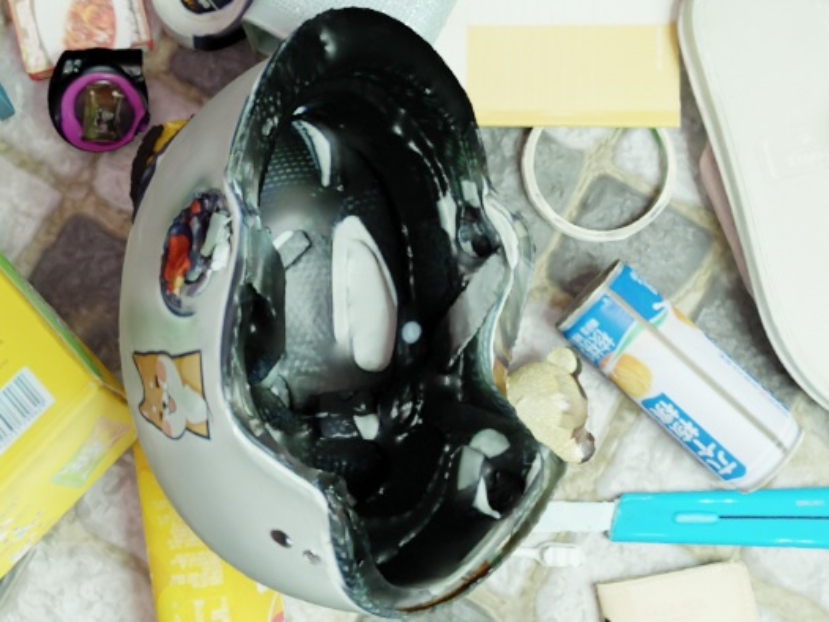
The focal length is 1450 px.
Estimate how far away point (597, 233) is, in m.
0.815
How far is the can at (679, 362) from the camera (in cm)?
78.7
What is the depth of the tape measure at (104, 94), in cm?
80.8
